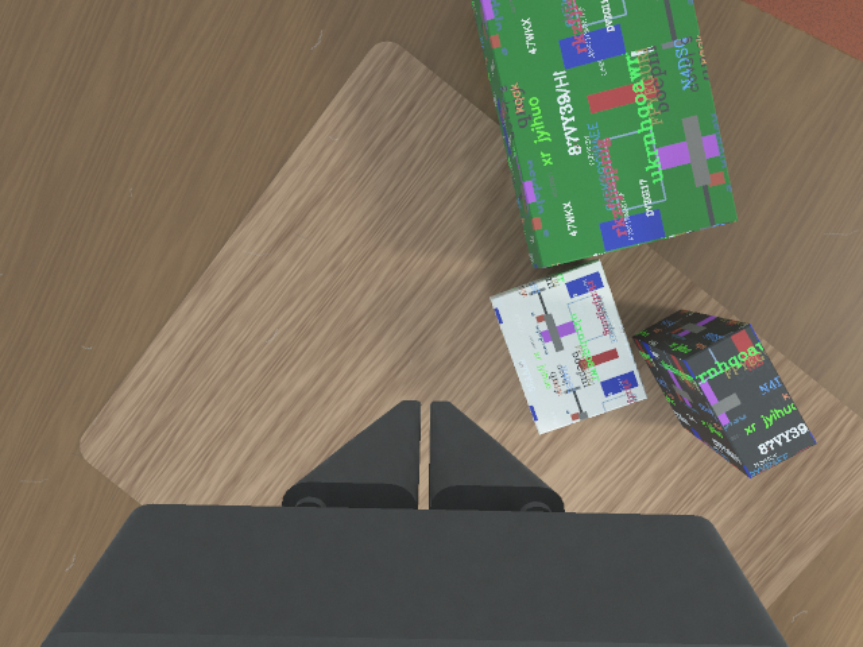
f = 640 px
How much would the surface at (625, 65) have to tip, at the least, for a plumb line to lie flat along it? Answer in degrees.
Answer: 90
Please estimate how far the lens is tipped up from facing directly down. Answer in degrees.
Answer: 6
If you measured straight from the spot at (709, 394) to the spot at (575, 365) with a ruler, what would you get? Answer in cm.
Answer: 9.1
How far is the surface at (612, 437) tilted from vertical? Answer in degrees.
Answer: 90
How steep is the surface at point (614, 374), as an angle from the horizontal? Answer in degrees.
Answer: 0
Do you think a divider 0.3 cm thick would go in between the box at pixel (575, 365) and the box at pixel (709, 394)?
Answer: yes
